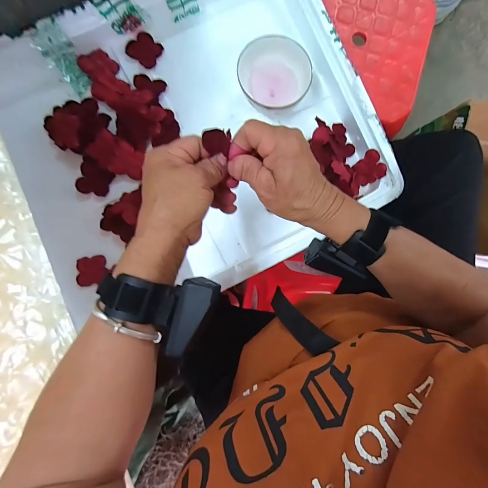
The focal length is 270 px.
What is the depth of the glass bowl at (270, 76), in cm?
43.5
